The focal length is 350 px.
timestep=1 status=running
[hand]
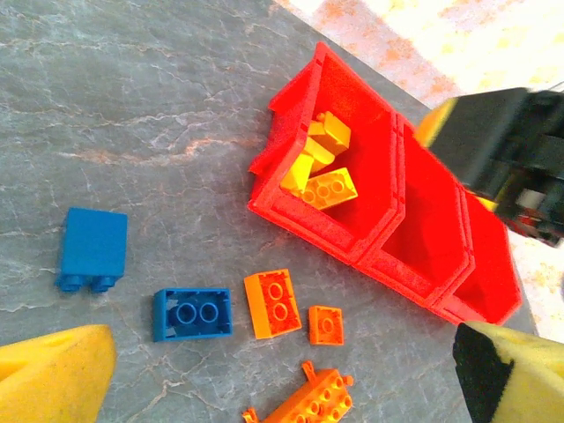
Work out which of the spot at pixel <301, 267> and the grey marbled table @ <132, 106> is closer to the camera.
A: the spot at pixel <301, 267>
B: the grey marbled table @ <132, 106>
B
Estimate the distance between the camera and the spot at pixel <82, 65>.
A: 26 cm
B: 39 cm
A
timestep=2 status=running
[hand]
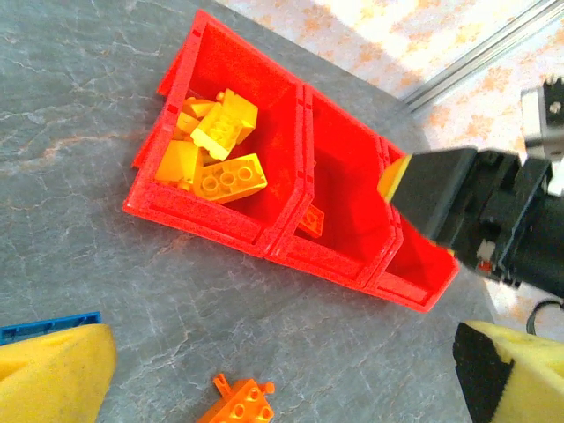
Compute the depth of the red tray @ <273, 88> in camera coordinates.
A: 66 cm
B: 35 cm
B
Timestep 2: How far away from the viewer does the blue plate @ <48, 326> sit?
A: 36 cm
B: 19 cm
B
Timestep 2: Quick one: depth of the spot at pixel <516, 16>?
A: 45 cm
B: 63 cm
B
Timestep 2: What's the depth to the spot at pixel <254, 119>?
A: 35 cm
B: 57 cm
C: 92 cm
A
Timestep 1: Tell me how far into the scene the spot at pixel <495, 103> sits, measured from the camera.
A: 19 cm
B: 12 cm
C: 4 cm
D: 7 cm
A
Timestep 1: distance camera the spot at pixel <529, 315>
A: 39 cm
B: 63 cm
B
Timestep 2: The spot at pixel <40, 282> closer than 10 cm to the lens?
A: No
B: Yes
A
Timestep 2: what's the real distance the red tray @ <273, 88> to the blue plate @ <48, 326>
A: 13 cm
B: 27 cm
B
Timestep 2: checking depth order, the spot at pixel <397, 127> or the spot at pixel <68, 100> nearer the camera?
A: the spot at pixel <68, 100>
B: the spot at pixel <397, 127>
A
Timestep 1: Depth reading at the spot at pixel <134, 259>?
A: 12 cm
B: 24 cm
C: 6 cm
B
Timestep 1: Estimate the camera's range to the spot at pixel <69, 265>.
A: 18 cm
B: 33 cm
A
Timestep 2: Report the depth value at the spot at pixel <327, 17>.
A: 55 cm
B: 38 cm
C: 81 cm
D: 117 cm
A
